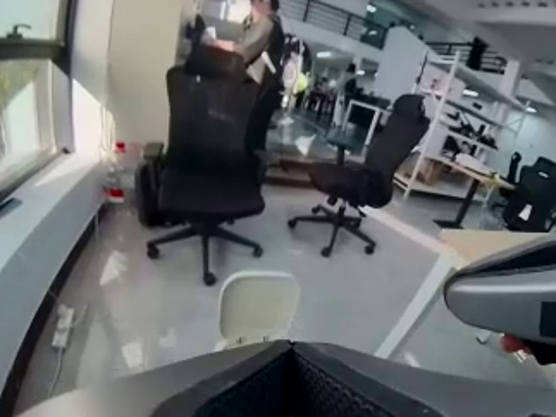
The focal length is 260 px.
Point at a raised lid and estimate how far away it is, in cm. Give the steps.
Pixel: (255, 305)
Endpoints: (219, 310), (297, 307)
Size in the image = sqrt((297 - 219)^2 + (310 - 307)^2) = 78 px
Actual size: about 18.5 cm
Depth = focal length * actual size / size in the image = 260 * 18.5 / 78 = 61.7 cm
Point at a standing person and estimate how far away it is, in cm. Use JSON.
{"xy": [260, 37], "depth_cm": 151.6}
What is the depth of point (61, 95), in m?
1.175
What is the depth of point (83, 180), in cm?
116.5
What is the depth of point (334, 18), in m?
3.930
